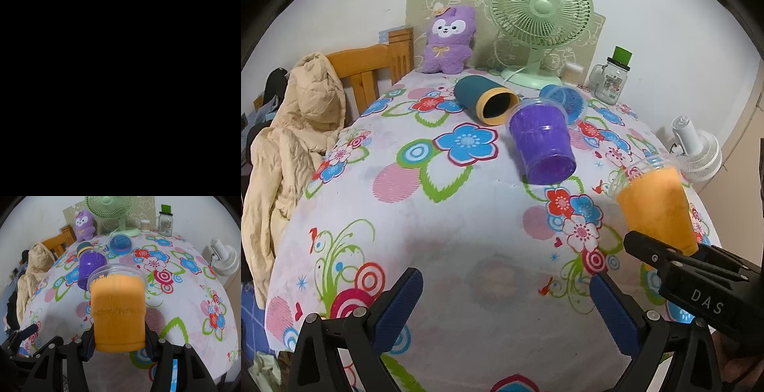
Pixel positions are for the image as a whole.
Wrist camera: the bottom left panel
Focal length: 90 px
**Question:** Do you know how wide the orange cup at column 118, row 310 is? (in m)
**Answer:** Roughly 0.057 meters.

